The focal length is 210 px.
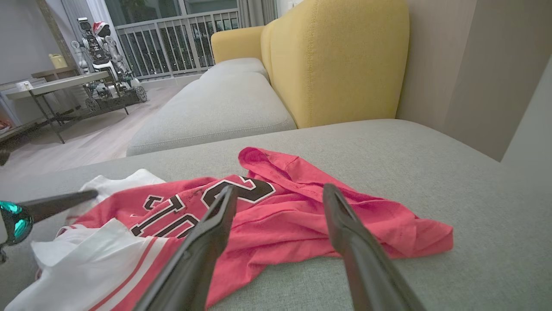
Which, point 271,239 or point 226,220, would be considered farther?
point 271,239

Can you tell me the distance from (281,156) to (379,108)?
0.47m

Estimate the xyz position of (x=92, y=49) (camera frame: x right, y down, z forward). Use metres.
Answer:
(-2.050, -1.182, 2.308)

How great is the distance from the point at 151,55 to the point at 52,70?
58.81 inches

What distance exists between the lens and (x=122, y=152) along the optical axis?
4.709 feet

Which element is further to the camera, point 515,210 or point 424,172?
point 424,172

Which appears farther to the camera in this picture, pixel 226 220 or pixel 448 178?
pixel 448 178

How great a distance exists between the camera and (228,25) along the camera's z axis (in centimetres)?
338.5

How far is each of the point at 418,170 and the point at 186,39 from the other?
399.5cm

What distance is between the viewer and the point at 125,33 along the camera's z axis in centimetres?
329.5

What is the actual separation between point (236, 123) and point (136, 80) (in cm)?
284.3

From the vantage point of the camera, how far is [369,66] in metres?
0.58

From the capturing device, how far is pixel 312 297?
0.617 ft

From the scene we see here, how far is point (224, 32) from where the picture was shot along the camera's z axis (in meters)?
2.55

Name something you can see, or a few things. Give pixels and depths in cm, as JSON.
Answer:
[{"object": "pale wooden floor", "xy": [86, 143], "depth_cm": 169.4}, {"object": "yellow backrest", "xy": [336, 55], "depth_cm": 56.2}]

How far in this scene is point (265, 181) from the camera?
0.28 meters

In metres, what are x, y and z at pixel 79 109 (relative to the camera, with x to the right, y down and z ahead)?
(-2.567, -0.599, 2.701)

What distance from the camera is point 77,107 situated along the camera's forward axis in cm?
270.3
